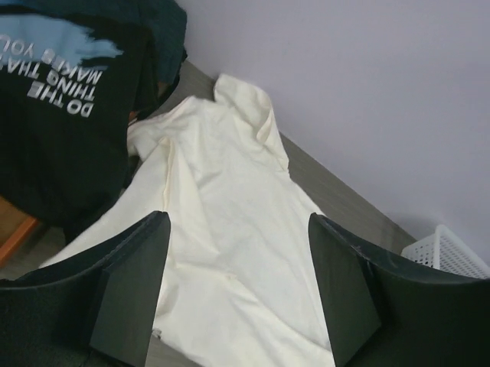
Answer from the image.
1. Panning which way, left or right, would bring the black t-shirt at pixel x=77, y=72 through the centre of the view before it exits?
left
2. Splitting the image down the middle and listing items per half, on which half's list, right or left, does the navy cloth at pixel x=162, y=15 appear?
left
